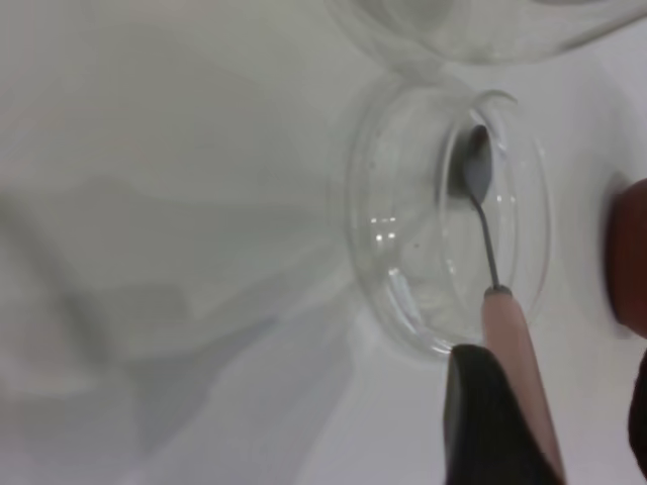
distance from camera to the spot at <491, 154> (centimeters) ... 23.9
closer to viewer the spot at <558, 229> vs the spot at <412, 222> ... spot at <412, 222>
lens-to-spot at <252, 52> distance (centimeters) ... 15.3
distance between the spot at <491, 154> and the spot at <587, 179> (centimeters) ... 10.4
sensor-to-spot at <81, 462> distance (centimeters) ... 11.8
